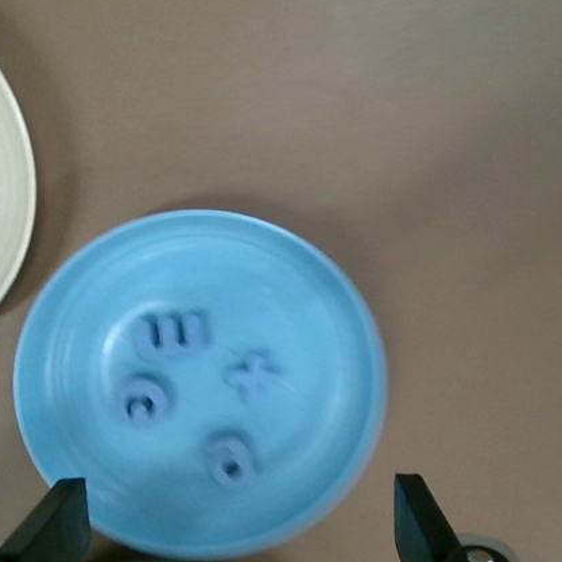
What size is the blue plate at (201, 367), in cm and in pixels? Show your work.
Physical size ≈ 19.9 cm
Edges: (15, 384), (384, 384)
Apparent size = 384 − 15 = 369 px
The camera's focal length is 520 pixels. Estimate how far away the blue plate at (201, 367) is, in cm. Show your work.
Distance = focal length × physical size ÷ apparent size = 520 × 19.9 ÷ 369 = 28.0 cm
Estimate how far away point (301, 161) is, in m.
0.285
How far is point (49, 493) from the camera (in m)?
0.134
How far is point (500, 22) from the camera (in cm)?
27.8
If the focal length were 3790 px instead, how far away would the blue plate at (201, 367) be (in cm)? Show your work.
Distance = focal length × physical size ÷ apparent size = 3790 × 19.9 ÷ 369 = 204.4 cm
